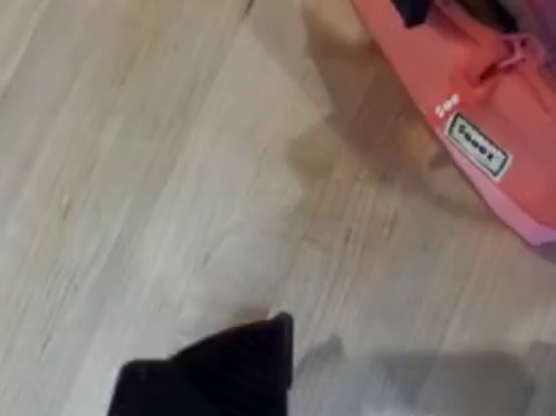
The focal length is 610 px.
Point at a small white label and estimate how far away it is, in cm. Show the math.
Pixel: (475, 144)
Edge pixels: (448, 121), (505, 171)
Size in the image = √((505 - 448)² + (171 - 121)²) = 76 px
True size ≈ 3.5 cm
Depth = focal length · true size / size in the image = 610 · 3.5 / 76 = 28.1 cm
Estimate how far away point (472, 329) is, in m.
0.31
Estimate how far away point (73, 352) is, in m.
0.36
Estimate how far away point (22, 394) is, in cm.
36.2
